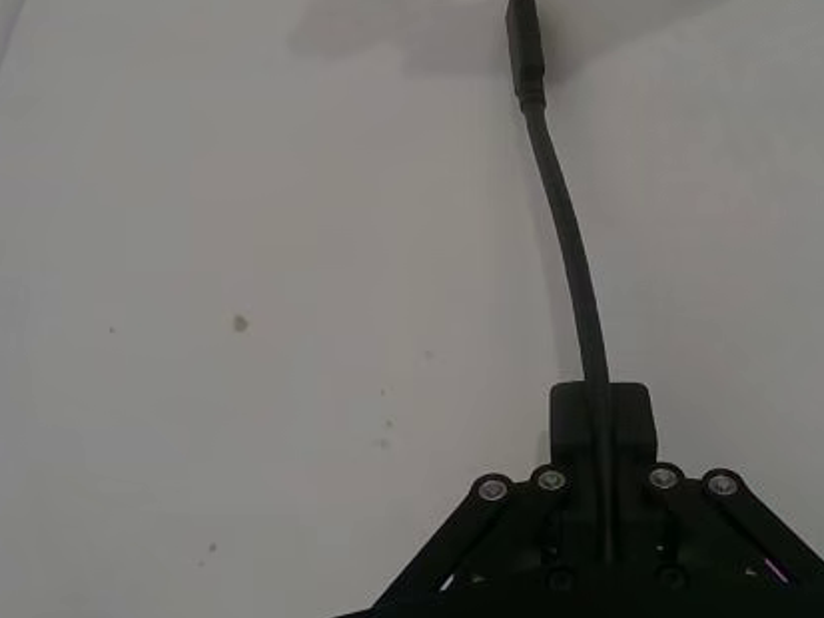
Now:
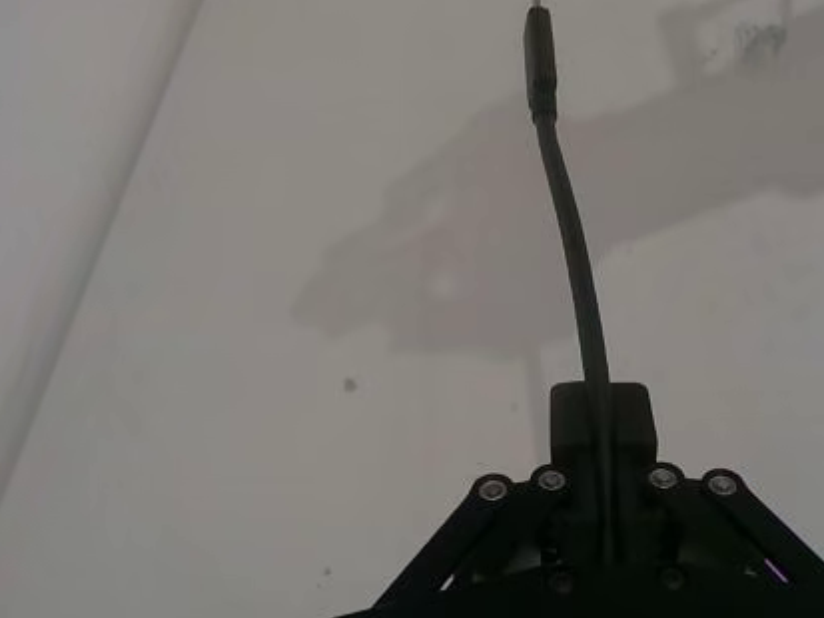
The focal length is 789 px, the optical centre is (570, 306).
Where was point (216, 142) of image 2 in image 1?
[99, 24]
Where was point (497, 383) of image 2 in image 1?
[412, 324]
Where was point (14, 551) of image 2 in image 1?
out of view
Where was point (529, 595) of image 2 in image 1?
on the gripper
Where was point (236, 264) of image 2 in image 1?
[118, 172]
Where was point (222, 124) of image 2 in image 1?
[106, 1]
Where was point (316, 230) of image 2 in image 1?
[207, 131]
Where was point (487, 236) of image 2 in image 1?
[404, 139]
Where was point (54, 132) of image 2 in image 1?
out of view
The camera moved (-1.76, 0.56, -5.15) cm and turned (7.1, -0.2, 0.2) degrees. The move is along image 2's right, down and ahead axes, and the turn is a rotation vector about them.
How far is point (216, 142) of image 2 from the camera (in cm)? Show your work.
Same point in image 1: (99, 24)
Lens distortion: small
With the camera's turn undone = (99, 24) rotated by (-7.1, 0.2, -0.2) degrees = (118, 132)
Shift in x = 118 - 216 = -98 px
Pixels from centre = 118 - 570 = -452 px
Depth = (focal length * move right - pixels from centre * move ahead) / shift = (789 * (-1.76) - (-452) * (-5.15)) / (-98) = (-1388.64 - 2327.8) / (-98) = -3716.44 / (-98) = 37.9 cm
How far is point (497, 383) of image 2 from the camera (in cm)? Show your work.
Same point in image 1: (412, 324)
Lens distortion: small
With the camera's turn undone = (412, 324) rotated by (-7.1, 0.2, -0.2) degrees = (413, 423)
Shift in x = 413 - 497 = -84 px
Pixels from centre = 413 - 570 = -157 px
Depth = (focal length * move right - pixels from centre * move ahead) / shift = (789 * (-1.76) - (-157) * (-5.15)) / (-84) = (-1388.64 - 808.55) / (-84) = -2197.19 / (-84) = 26.2 cm
